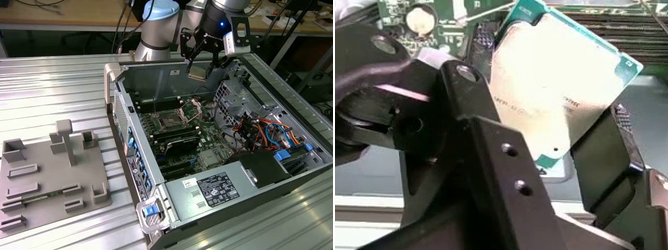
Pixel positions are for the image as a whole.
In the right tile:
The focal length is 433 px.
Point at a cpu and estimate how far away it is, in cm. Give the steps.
Pixel: (560, 81)
Opposite edges: (498, 34), (594, 120)
Apparent size = sqrt((594 - 498)**2 + (120 - 34)**2) = 129 px
Real size ~ 4.5 cm
Distance = focal length * real size / apparent size = 433 * 4.5 / 129 = 15.1 cm
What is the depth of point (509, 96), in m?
0.147
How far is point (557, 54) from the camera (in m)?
0.143
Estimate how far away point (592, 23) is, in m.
0.307
